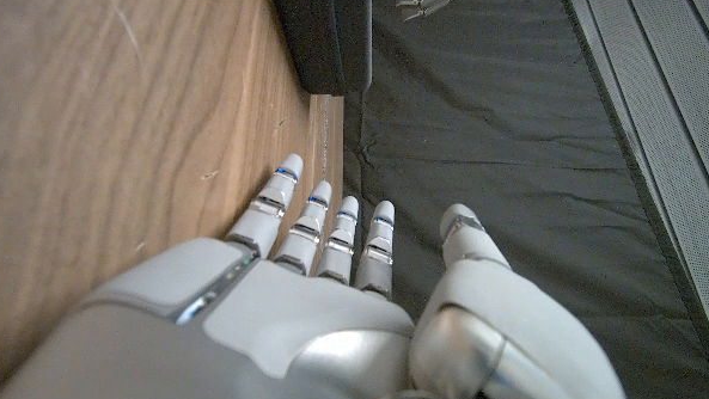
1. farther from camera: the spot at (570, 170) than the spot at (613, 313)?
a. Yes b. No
a
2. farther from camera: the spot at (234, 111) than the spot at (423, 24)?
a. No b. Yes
a
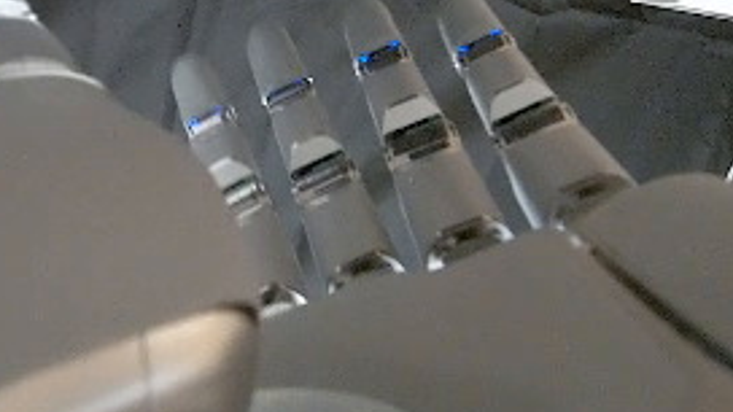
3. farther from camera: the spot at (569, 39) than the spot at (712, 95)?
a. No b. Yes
a
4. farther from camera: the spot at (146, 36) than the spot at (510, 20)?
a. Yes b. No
b
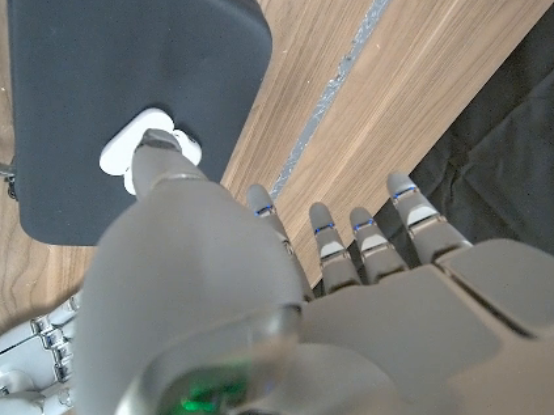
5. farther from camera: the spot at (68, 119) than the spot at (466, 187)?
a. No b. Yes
a
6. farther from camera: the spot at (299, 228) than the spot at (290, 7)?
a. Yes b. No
a
